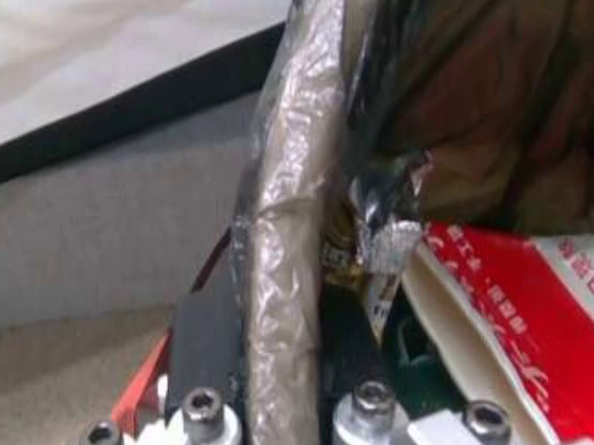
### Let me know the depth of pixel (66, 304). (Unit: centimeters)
49.9 centimetres

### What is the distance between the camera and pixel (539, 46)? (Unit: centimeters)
21.1 centimetres

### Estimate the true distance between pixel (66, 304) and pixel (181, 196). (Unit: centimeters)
16.3 centimetres

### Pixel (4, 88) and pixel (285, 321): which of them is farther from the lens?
pixel (4, 88)

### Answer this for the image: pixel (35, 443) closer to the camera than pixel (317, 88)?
no

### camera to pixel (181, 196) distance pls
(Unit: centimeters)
44.6 centimetres

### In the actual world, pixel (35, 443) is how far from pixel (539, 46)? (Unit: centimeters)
46.2 centimetres

